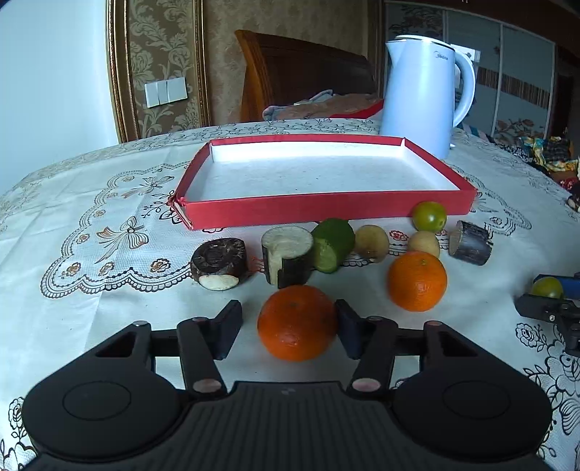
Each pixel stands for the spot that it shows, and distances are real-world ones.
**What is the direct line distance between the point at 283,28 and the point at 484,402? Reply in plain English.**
Estimated: 1.712 meters.

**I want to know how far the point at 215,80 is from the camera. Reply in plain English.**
1.008 meters or so.

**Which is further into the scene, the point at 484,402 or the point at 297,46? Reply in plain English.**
It would be the point at 297,46.

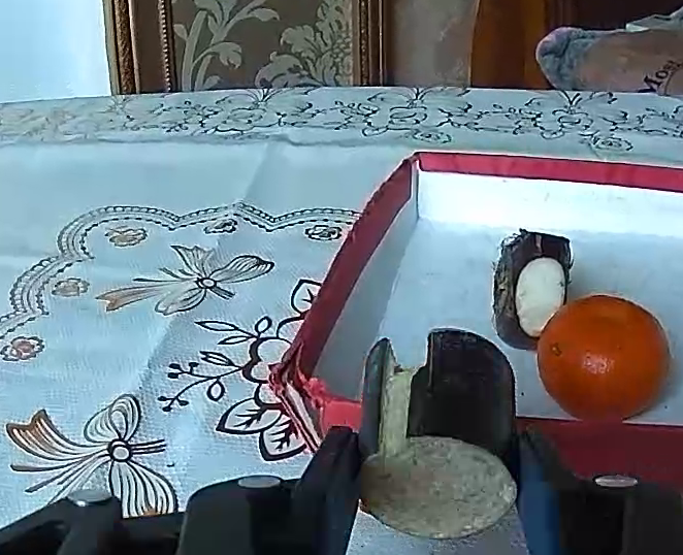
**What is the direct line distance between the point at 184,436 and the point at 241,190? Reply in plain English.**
Estimated: 0.210 meters.

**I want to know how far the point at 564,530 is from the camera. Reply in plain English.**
0.098 meters or so.

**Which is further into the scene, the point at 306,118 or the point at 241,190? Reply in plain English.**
It would be the point at 306,118.

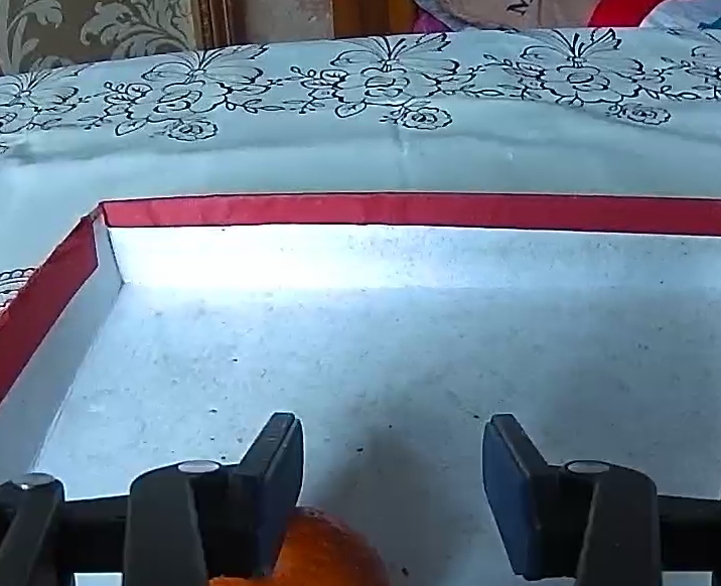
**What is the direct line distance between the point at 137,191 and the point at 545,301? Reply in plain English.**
Estimated: 0.189 meters.

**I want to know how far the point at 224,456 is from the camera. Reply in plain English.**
0.206 meters or so.

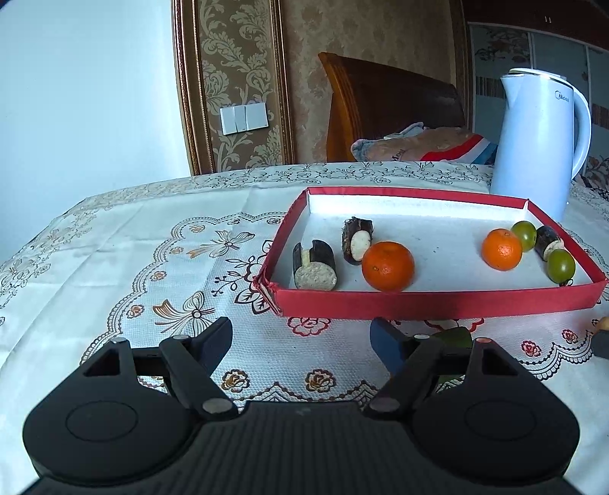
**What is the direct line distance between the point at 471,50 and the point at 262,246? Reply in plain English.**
Estimated: 3.770 meters.

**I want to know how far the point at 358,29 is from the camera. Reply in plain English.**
1.095 meters or so.

